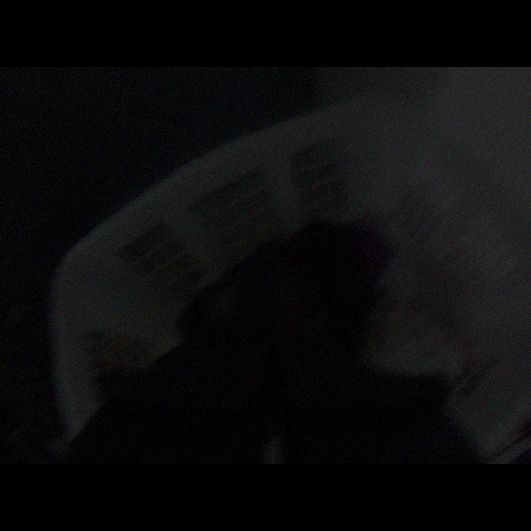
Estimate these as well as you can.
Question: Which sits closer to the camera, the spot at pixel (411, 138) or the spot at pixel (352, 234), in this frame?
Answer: the spot at pixel (411, 138)

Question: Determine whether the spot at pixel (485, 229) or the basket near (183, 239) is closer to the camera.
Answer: the spot at pixel (485, 229)

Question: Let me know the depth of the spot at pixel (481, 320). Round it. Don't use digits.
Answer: twenty-six centimetres

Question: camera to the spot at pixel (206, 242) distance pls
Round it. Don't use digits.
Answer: thirty-eight centimetres

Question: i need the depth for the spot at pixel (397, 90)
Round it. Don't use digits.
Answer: forty-eight centimetres

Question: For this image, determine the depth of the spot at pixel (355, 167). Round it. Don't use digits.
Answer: thirty-seven centimetres

